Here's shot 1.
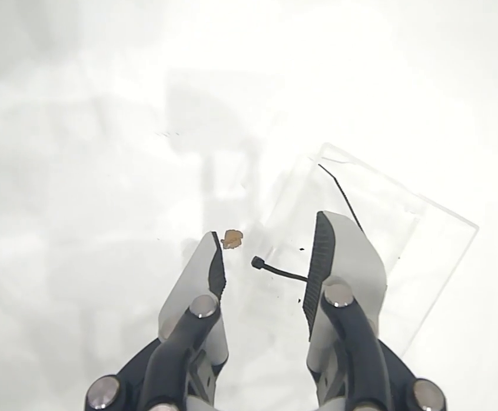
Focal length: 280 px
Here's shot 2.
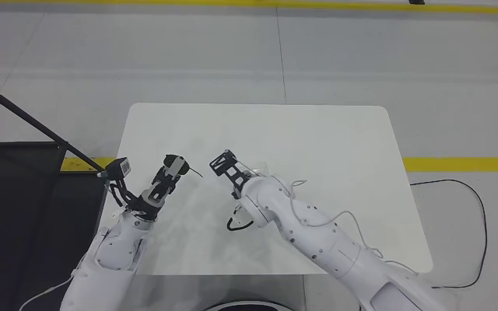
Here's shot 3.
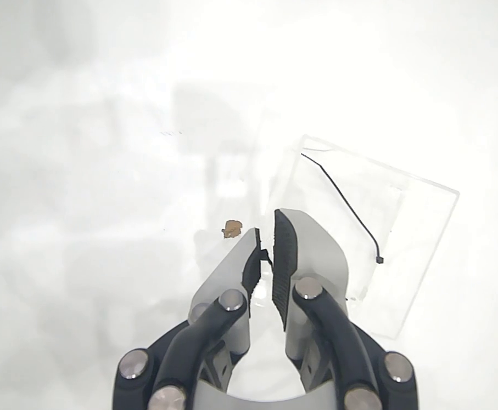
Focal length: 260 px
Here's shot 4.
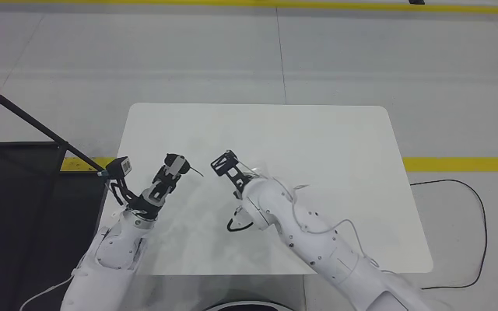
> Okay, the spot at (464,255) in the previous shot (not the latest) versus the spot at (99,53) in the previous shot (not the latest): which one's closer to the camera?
spot at (99,53) in the previous shot (not the latest)
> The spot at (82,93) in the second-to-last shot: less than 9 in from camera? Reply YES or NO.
YES.
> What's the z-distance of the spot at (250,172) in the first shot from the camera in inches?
6.9
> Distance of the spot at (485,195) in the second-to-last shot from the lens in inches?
7.4
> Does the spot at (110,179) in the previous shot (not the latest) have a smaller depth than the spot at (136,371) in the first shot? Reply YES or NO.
NO.
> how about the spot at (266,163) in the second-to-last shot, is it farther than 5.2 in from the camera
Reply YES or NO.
YES.
